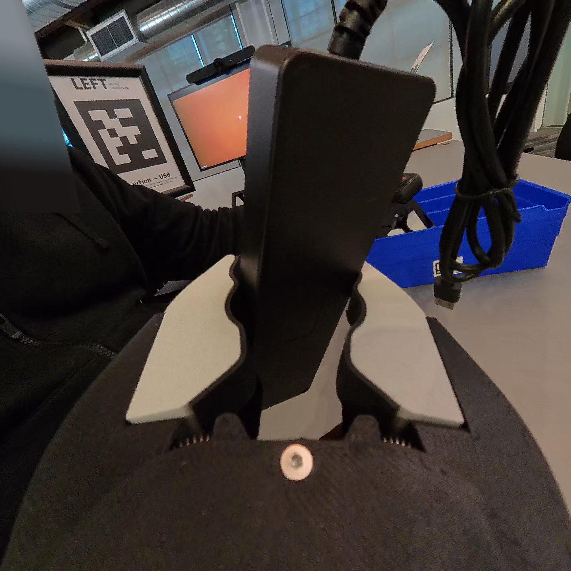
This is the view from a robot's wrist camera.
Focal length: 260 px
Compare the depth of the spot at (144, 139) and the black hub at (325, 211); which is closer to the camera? the black hub at (325, 211)
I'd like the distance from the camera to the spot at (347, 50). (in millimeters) about 66 millimeters
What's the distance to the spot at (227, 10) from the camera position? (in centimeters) about 381 centimeters
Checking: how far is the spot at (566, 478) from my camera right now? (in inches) about 7 inches
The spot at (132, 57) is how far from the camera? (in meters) about 4.06 meters
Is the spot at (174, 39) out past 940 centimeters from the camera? nope
